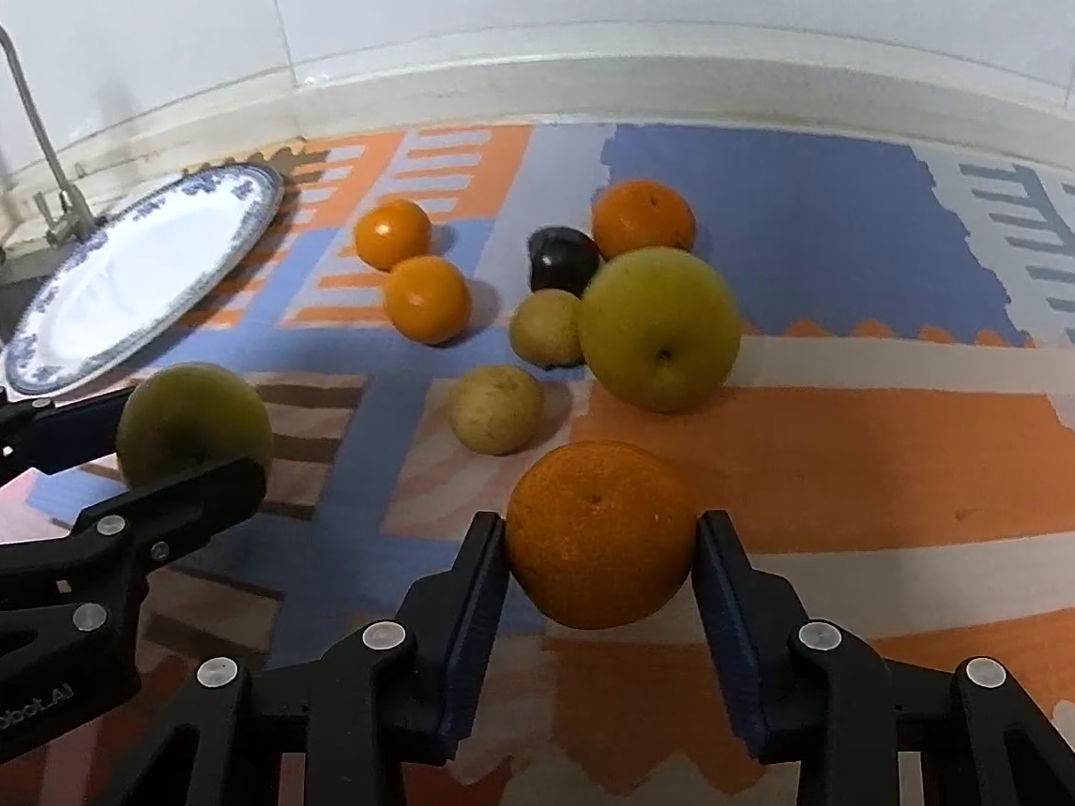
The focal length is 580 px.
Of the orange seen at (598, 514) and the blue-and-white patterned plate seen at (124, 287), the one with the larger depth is the blue-and-white patterned plate.
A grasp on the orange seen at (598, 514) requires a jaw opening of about 3.7 centimeters.
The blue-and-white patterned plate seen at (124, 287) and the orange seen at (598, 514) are 33.5 centimeters apart.
